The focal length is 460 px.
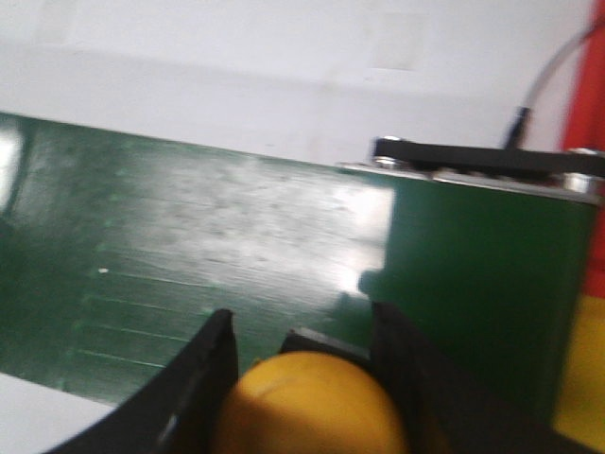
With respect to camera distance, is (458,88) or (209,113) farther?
(209,113)

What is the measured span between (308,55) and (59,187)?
0.610 ft

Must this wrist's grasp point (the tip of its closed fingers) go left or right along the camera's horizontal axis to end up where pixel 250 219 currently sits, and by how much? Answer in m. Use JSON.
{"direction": "left", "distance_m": 0.030}

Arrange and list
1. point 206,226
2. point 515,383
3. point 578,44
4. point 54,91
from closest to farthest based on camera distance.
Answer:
point 515,383 → point 206,226 → point 578,44 → point 54,91

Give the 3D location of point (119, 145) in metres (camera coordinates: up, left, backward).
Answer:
(0.041, 0.104, -0.269)

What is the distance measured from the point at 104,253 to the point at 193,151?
0.076 meters

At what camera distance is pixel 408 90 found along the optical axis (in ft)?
1.033

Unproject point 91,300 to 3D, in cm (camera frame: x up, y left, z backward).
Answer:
(-4.7, 11.6, -26.1)

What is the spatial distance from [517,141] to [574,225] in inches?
3.39

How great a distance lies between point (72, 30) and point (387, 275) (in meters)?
0.320

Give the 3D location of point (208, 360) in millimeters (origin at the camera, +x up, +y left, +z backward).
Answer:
(-27, 17, -89)

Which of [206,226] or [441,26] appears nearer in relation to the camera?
[206,226]

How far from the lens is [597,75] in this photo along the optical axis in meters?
0.262

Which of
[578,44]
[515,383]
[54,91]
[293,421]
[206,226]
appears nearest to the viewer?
[293,421]

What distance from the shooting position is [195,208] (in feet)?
0.840

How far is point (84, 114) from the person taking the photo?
1.184 feet

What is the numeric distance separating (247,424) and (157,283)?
7.11 inches

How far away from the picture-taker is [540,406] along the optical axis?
0.699ft

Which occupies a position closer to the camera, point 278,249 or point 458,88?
point 278,249

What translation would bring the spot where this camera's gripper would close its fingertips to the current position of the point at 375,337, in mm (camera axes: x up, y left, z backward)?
(3, -15, 6)

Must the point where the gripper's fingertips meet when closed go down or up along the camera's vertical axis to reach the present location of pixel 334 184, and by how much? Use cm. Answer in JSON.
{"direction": "up", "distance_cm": 4.8}

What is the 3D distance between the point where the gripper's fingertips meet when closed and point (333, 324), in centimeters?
12.1

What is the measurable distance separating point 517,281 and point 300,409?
168 mm

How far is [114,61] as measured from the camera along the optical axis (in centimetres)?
36.3

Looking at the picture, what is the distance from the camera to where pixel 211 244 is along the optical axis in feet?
0.826

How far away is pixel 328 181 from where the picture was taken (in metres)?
0.243

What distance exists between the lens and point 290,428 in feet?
0.280
